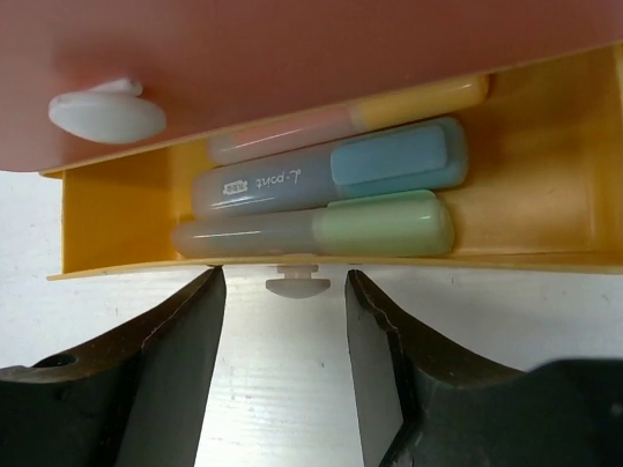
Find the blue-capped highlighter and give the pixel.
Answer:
(331,178)

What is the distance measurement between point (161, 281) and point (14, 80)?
0.558 feet

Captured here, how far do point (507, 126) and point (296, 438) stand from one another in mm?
151

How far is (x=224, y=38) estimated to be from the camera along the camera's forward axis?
0.224 ft

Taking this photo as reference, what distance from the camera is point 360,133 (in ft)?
0.511

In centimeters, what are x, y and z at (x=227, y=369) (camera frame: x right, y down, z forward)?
(-4.0, 6.5, 21.5)

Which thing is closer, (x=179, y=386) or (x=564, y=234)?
(x=179, y=386)

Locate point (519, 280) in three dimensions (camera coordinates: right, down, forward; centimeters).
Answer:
(7.1, 1.6, 15.6)

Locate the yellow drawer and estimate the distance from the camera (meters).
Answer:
(558,120), 0.139 meters

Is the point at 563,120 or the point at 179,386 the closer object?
the point at 179,386

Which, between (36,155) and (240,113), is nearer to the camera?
(240,113)

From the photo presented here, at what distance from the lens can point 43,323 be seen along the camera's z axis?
0.940 ft

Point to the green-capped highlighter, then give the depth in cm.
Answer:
(313,234), 15.9 cm

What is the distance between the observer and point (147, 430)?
77mm

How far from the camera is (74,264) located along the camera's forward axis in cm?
17.3

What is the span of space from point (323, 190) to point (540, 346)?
0.091 metres

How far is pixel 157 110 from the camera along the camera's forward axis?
0.088 m

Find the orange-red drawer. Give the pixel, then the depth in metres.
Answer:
(336, 28), 0.067 metres

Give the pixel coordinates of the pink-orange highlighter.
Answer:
(348, 120)

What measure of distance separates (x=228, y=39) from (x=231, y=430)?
7.53 inches

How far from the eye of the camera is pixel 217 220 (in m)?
0.189

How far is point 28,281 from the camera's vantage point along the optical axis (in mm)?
295
